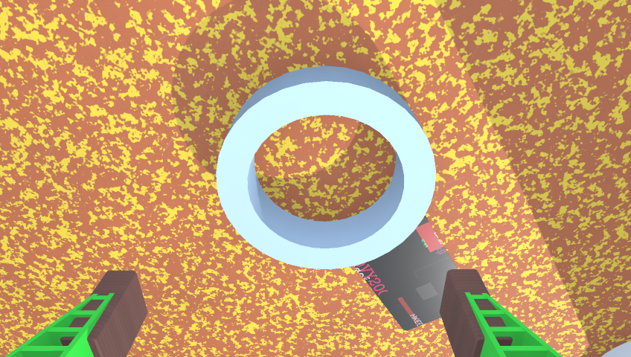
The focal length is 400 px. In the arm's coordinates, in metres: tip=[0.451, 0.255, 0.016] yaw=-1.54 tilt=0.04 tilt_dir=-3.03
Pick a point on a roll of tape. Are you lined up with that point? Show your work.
Roll of tape: at (328, 236)
Going straight down, the gripper lands at: (301, 167)
Gap right in the image ≈ 0.015 m
Gap up in the image ≈ -0.036 m
Image right, in the arm's axes = (cos(yaw), sin(yaw)) = (cos(-1.54), sin(-1.54)) = (0.031, -1.000)
Image up, in the arm's axes = (-sin(yaw), cos(yaw)) = (1.000, 0.031)
Move = gap right * image right + gap up * image up = 0.015 * (0.031, -1.000) + (-0.036) * (1.000, 0.031) = (-0.036, -0.016) m
New position = tip + move = (0.451, 0.255) + (-0.036, -0.016) = (0.415, 0.239) m
Length of the move = sqrt((-0.036)^2 + (-0.016)^2) = 0.039 m
Lined up (within 0.02 m)? 0.039 >= 0.02, so no
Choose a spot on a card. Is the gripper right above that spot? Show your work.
Card: at (411, 277)
Going straight down, the gripper lands at: (301, 167)
Gap right in the image ≈ 0.069 m
Gap up in the image ≈ -0.081 m
Image right, in the arm's axes = (cos(yaw), sin(yaw)) = (cos(-1.54), sin(-1.54)) = (0.031, -1.000)
Image up, in the arm's axes = (-sin(yaw), cos(yaw)) = (1.000, 0.031)
Move = gap right * image right + gap up * image up = 0.069 * (0.031, -1.000) + (-0.081) * (1.000, 0.031) = (-0.079, -0.072) m
New position = tip + move = (0.451, 0.255) + (-0.079, -0.072) = (0.372, 0.183) m
Length of the move = sqrt((-0.079)^2 + (-0.072)^2) = 0.107 m
Lined up (within 0.02 m)? 0.107 >= 0.02, so no
